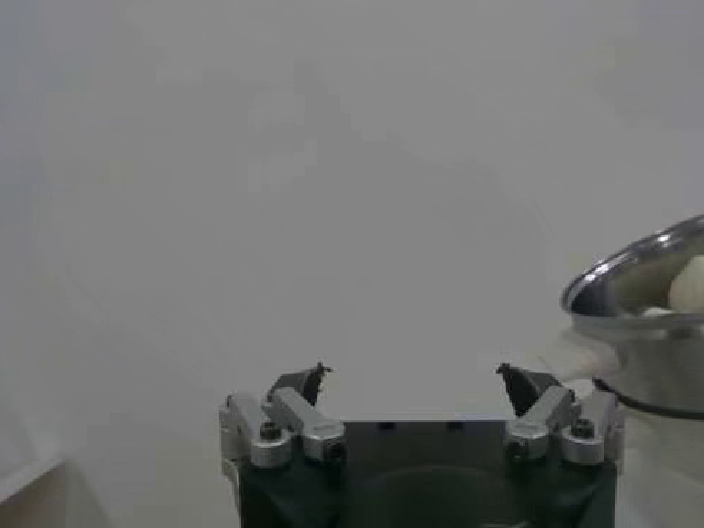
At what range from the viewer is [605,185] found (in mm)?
612

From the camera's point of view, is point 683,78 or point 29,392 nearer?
point 683,78

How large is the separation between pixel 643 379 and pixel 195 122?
609mm

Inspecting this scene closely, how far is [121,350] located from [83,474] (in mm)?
203

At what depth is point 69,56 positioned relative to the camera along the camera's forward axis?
67.0cm

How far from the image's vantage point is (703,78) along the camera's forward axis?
23.36 inches

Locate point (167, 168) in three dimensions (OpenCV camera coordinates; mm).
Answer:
(-255, -132, 673)

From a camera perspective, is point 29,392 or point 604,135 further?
point 29,392

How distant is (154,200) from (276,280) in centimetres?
20.4

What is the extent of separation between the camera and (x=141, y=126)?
671mm

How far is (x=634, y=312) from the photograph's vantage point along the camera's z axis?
43.8 cm

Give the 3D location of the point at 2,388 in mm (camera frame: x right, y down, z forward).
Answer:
(-515, 183, 731)

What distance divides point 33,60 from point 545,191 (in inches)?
28.37

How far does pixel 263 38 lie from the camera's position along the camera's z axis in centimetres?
64.0

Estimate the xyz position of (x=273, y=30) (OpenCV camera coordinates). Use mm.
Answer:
(-104, -310, 638)

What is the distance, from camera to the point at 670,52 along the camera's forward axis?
0.59 m

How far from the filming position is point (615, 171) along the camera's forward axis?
23.97 inches

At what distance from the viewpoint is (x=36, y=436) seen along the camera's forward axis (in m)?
0.73

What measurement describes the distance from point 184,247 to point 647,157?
0.65 metres

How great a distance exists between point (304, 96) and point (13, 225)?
455 millimetres
